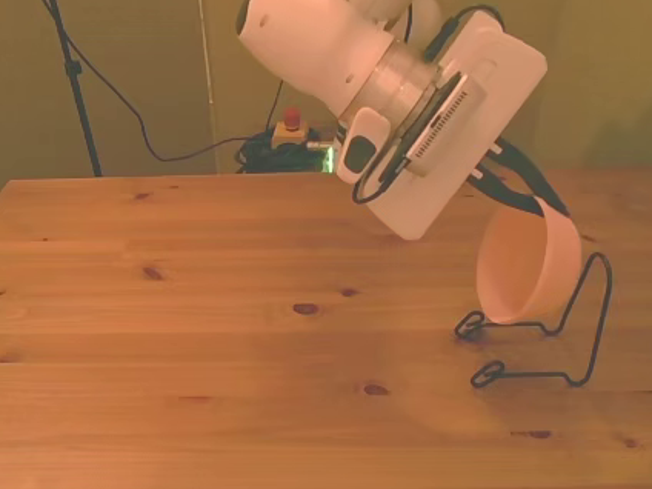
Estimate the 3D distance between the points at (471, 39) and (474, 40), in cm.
0.3
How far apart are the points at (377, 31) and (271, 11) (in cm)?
9.4
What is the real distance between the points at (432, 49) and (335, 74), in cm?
9.4
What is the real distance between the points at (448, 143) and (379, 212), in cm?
8.6
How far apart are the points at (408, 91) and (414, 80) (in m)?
0.01
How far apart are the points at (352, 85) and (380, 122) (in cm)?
3.9
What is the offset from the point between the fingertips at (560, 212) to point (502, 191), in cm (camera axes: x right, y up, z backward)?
-5.7, 1.9, 1.0
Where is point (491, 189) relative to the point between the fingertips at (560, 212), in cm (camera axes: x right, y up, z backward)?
-6.7, 2.1, 0.9
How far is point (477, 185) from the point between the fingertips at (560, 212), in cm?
8.4
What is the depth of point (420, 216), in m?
0.55
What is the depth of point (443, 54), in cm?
53.8
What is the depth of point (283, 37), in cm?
51.2
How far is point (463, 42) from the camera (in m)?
0.52
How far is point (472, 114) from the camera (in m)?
0.53
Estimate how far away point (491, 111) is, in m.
0.53
